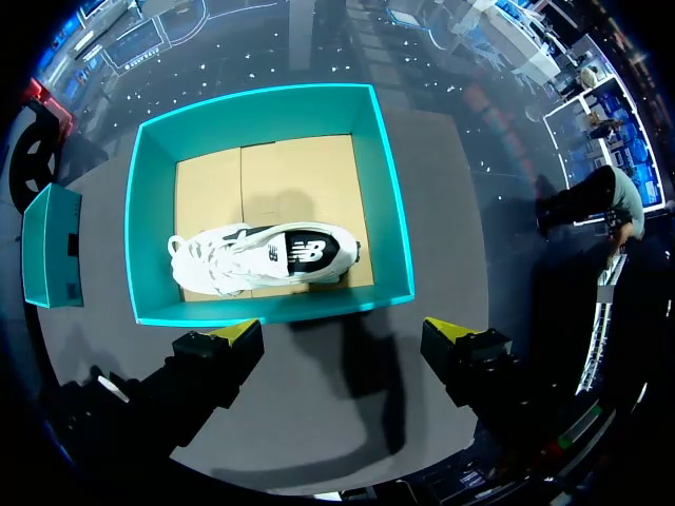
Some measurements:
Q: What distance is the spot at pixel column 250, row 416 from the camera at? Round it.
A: 0.32 meters
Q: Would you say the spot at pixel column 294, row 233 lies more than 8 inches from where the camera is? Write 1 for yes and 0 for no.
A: 1
